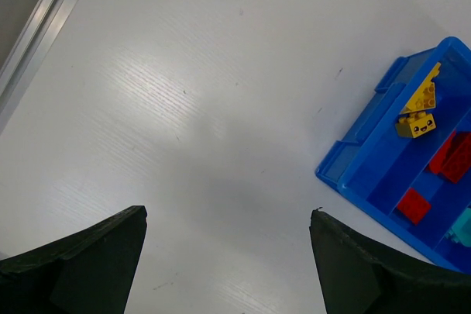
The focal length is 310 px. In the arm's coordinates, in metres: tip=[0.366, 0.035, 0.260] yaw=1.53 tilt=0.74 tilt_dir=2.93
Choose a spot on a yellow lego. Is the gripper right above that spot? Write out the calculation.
Yellow lego: pixel (420, 122)
Where the gripper would land: (206, 165)
Gap right in the picture ≈ 0.263 m
Gap up in the picture ≈ 0.055 m
Picture right, in the arm's axes = (cos(yaw), sin(yaw)) = (cos(1.53), sin(1.53)) = (0.041, 0.999)
Picture up, in the arm's axes = (-sin(yaw), cos(yaw)) = (-0.999, 0.041)
Move = gap right * picture right + gap up * picture up = 0.263 * (0.041, 0.999) + 0.055 * (-0.999, 0.041) = (-0.044, 0.265) m
Goal = tip + move = (0.366, 0.035) + (-0.044, 0.265) = (0.322, 0.300) m
Length of the move = sqrt((-0.044)^2 + 0.265^2) = 0.269 m
Lined up (within 0.02 m)? 0.269 >= 0.02, so no
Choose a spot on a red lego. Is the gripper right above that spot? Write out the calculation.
Red lego: pixel (413, 205)
Where the gripper would land: (206, 165)
Gap right in the picture ≈ 0.261 m
Gap up in the picture ≈ -0.049 m
Picture right, in the arm's axes = (cos(yaw), sin(yaw)) = (cos(1.53), sin(1.53)) = (0.041, 0.999)
Picture up, in the arm's axes = (-sin(yaw), cos(yaw)) = (-0.999, 0.041)
Move = gap right * picture right + gap up * picture up = 0.261 * (0.041, 0.999) + (-0.049) * (-0.999, 0.041) = (0.060, 0.259) m
Goal = tip + move = (0.366, 0.035) + (0.060, 0.259) = (0.426, 0.294) m
Length of the move = sqrt(0.060^2 + 0.259^2) = 0.266 m
Lined up (within 0.02 m)? 0.266 >= 0.02, so no
